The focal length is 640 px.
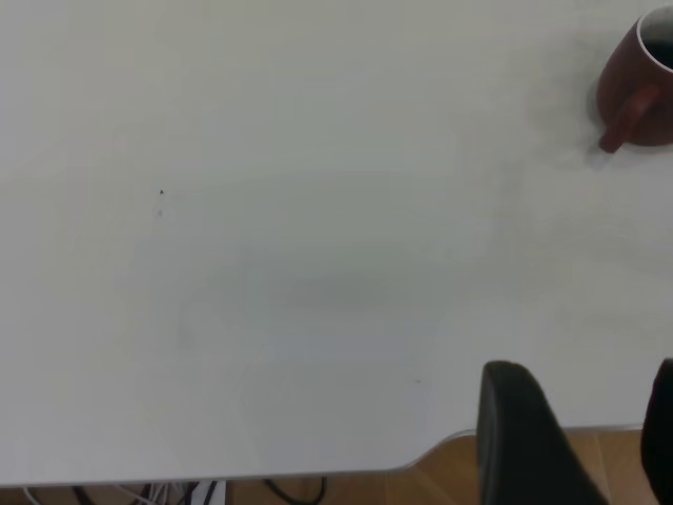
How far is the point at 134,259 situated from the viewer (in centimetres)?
52.4

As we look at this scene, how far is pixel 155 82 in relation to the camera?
60.0 centimetres

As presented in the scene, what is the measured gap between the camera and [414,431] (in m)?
0.47

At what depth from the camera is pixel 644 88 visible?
0.51m

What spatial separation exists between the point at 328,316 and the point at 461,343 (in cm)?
10.4

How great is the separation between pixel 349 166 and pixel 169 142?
0.16m

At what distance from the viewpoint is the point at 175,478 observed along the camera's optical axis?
1.494 feet

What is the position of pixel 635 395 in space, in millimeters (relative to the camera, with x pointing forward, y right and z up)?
(478, 214, -99)

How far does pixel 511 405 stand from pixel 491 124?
508 mm

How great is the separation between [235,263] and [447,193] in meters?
0.19

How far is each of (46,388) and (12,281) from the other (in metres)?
0.10

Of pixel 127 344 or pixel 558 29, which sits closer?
pixel 127 344

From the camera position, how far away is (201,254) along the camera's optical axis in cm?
52.6

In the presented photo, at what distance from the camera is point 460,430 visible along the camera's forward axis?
0.47 metres

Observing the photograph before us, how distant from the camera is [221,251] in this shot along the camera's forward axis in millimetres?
527

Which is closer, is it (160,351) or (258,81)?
(160,351)

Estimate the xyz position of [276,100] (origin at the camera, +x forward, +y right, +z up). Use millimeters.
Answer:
(591, -62, 147)

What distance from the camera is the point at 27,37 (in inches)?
24.52

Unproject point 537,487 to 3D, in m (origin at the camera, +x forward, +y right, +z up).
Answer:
(0.081, 0.024, -0.028)

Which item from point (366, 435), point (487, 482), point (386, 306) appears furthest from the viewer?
point (386, 306)

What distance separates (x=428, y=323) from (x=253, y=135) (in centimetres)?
23.0

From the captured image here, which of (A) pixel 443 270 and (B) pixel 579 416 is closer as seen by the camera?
(B) pixel 579 416

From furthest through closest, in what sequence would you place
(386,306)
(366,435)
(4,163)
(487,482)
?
(4,163) > (386,306) > (366,435) > (487,482)
